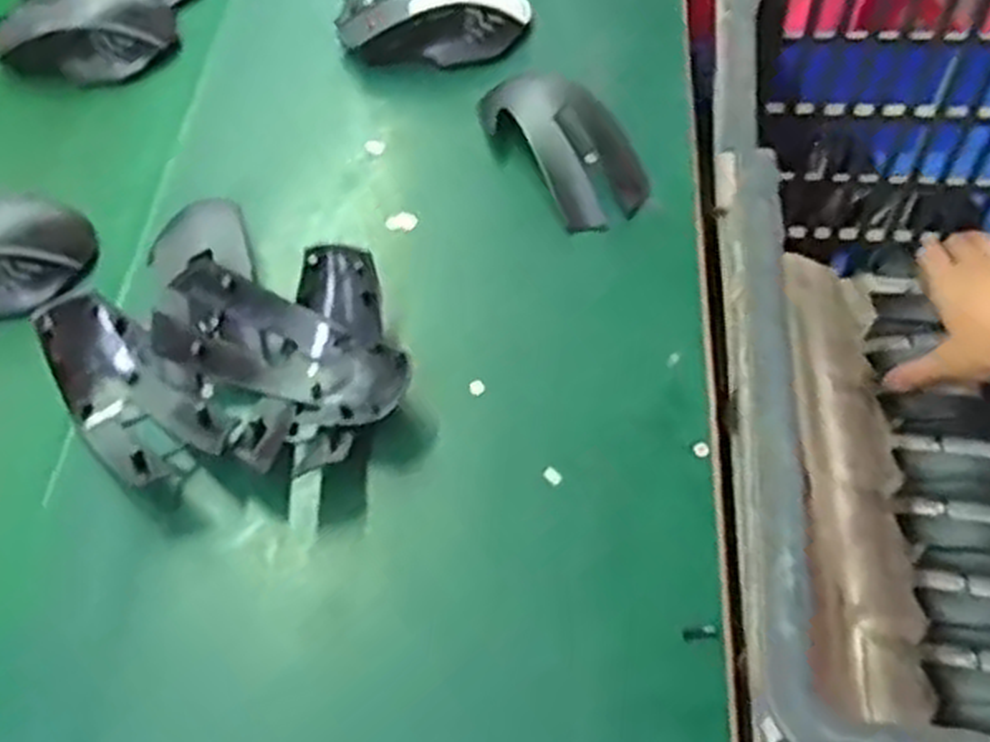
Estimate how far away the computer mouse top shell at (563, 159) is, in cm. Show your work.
Edges: (508, 78), (632, 218)
True size ≈ 10.1 cm
Size in the image = √((632 - 508)² + (218 - 78)²) = 187 px
Focal length ≈ 980 px
Depth = focal length · true size / size in the image = 980 · 10.1 / 187 = 52.9 cm
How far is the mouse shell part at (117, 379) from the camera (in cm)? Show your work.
Edges: (54, 304), (190, 474)
True size ≈ 10.1 cm
Size in the image = √((190 - 54)² + (474 - 304)²) = 218 px
Depth = focal length · true size / size in the image = 980 · 10.1 / 218 = 45.4 cm
